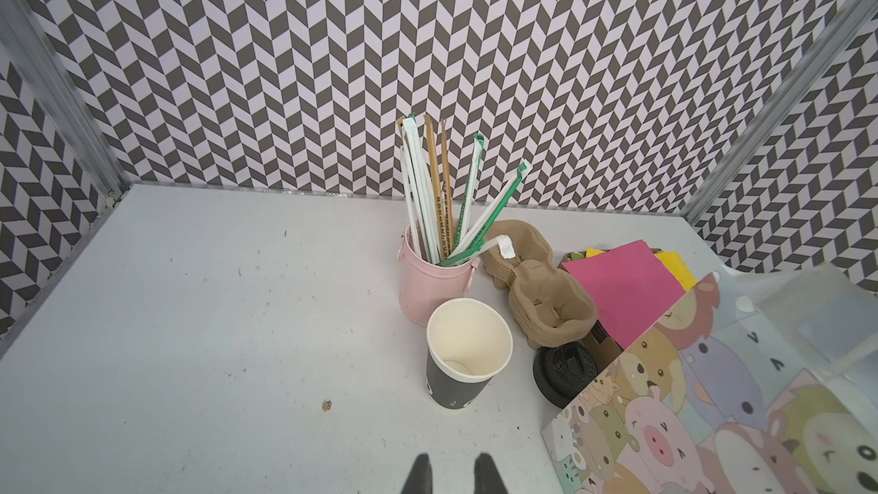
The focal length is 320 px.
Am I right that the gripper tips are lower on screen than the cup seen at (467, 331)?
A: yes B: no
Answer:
A
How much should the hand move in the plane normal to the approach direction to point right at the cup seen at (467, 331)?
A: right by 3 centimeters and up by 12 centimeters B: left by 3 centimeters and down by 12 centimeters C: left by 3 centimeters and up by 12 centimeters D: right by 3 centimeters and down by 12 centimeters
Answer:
D
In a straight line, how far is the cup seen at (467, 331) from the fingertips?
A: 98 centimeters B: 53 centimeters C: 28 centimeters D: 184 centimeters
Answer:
C
